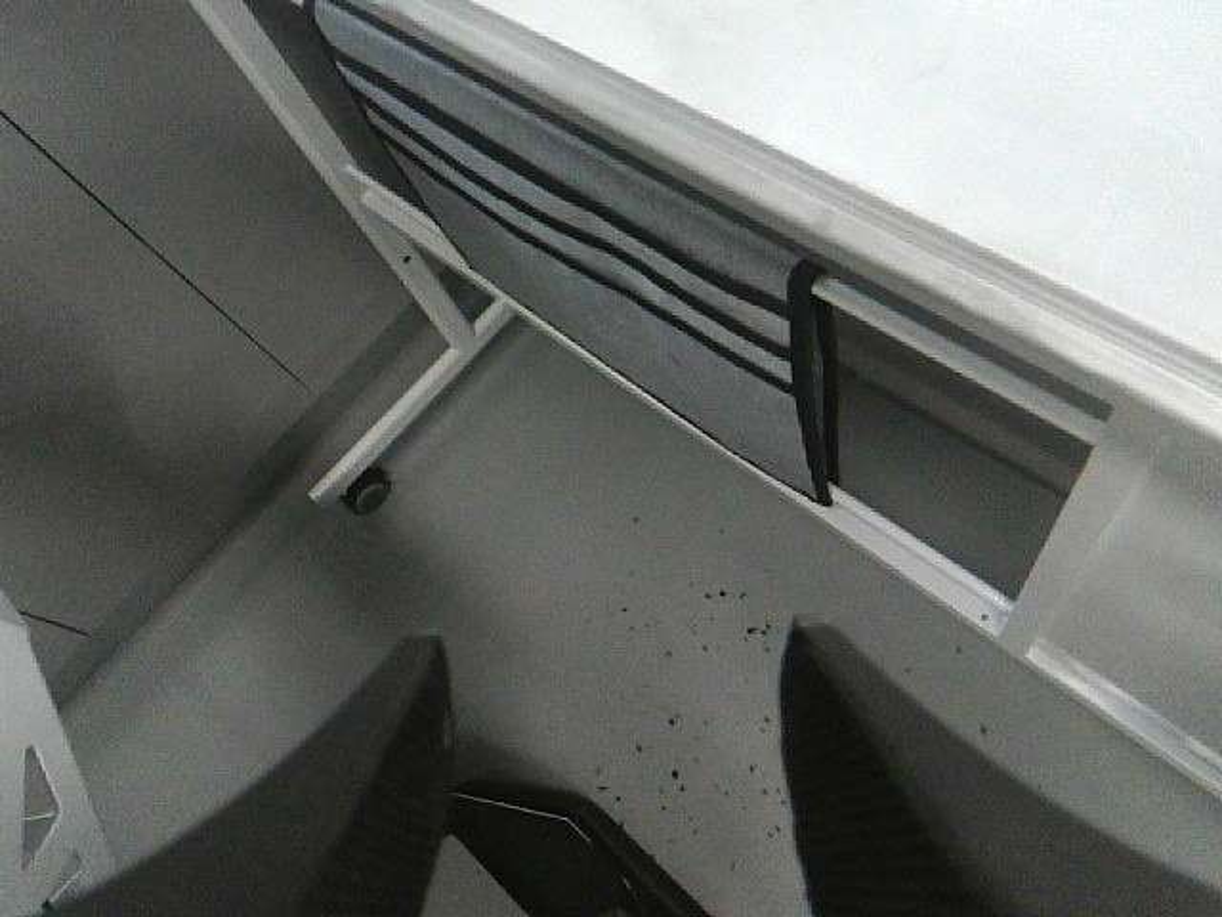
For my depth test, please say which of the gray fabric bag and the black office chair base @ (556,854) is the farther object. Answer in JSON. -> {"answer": "black office chair base"}
